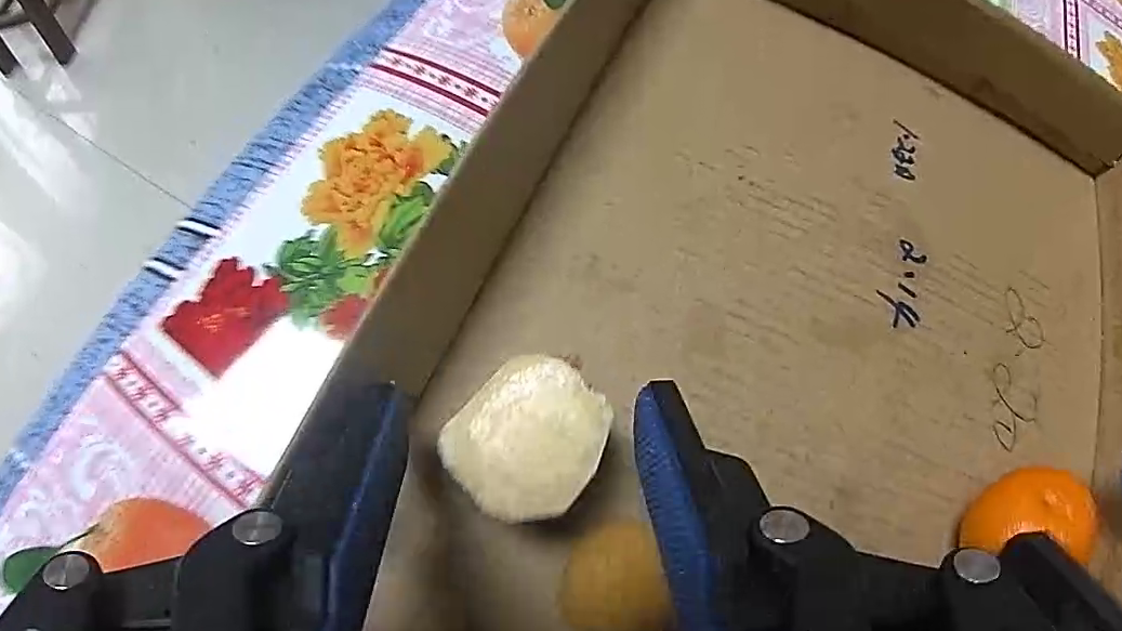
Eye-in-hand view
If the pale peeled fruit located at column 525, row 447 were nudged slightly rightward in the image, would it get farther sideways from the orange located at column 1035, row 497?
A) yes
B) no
B)

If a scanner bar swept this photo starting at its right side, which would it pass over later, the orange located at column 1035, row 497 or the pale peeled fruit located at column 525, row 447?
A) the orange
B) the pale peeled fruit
B)

